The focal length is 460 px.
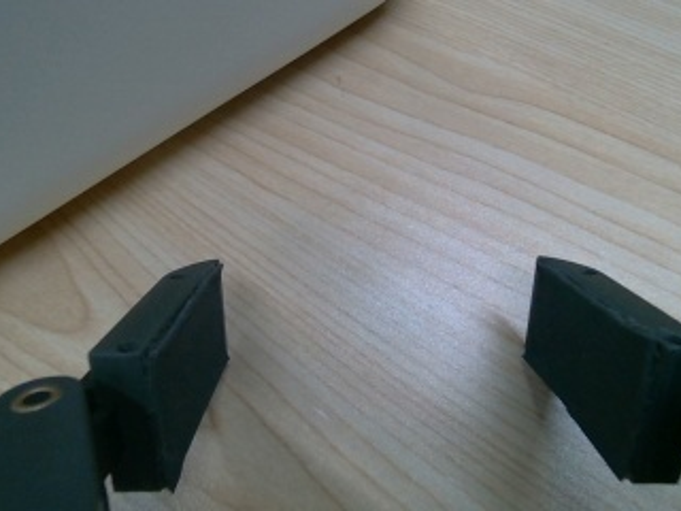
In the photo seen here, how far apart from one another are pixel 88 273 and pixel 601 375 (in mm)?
134

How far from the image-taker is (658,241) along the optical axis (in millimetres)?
131

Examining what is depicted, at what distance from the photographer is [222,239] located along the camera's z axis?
5.53 inches

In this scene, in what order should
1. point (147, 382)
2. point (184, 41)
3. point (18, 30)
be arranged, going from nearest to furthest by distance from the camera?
point (147, 382) < point (18, 30) < point (184, 41)

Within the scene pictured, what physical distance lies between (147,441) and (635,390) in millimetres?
71

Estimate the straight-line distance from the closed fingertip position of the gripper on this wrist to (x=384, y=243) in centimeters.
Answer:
2.6

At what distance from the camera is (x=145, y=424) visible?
0.064 metres

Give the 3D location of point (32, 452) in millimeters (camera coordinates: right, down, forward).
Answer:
(-34, 22, 50)

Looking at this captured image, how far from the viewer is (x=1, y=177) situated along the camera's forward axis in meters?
0.119

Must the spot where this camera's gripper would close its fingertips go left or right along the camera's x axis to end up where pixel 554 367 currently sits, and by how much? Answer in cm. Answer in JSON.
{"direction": "right", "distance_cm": 3.2}

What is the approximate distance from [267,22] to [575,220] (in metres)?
0.111

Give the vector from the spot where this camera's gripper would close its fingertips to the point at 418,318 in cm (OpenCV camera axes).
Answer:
(1.2, 1.1, 1.3)

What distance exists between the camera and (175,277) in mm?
88

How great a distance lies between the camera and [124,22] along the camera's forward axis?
11.5 cm

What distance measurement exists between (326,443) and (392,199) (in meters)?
0.073

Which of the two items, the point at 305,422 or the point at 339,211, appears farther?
the point at 339,211

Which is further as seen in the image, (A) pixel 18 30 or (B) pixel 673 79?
(B) pixel 673 79

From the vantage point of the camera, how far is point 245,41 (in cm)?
14.1

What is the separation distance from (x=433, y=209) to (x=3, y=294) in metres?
0.130

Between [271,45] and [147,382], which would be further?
[271,45]

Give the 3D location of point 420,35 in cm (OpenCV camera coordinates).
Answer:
(3.1, -8.5, 17.8)

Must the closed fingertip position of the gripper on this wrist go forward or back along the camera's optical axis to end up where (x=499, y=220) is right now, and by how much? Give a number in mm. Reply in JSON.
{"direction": "forward", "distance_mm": 25}

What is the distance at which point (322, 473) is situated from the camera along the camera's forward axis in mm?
108

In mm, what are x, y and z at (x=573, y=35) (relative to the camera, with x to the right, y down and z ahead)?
(88, -84, 174)

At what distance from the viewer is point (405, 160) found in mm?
150

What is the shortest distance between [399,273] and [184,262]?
6.4cm

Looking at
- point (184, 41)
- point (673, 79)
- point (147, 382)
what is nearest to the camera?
point (147, 382)
